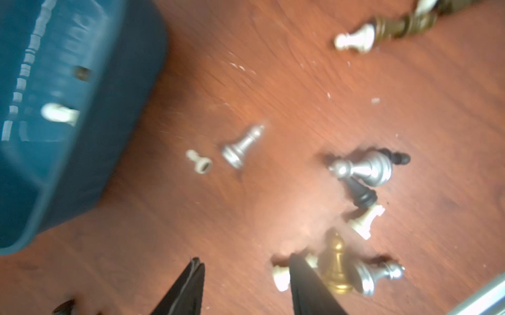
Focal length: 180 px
Along the direction of approach, how far does the white pawn @ (358, 41) lie ahead of the tips? (Unit: inches) Number only.
Answer: 3.8
Quick one: is the white pawn @ (358, 41) leftward of the tool tip? Write 1 for yes and 0 for no.
Answer: 0
